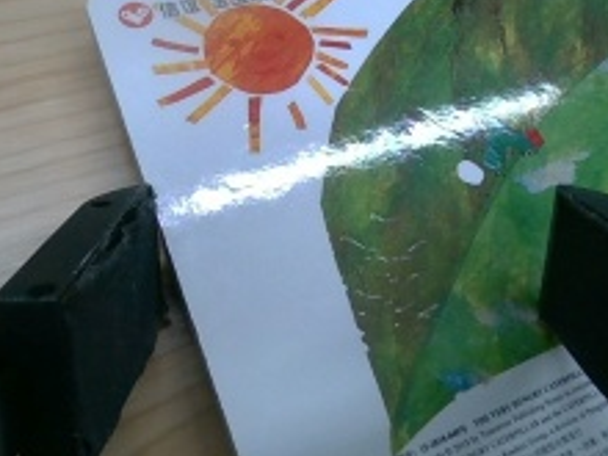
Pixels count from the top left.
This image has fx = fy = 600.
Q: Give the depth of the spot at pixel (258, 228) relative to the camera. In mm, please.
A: That's 97 mm.
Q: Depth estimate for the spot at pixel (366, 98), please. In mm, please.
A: The depth is 116 mm.
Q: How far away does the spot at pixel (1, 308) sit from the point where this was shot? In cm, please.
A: Maybe 6 cm.
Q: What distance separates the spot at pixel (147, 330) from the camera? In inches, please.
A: It's roughly 3 in from the lens.
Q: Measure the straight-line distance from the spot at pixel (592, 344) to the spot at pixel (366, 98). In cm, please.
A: Best guess: 6 cm.
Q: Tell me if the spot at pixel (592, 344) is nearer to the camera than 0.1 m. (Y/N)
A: Y
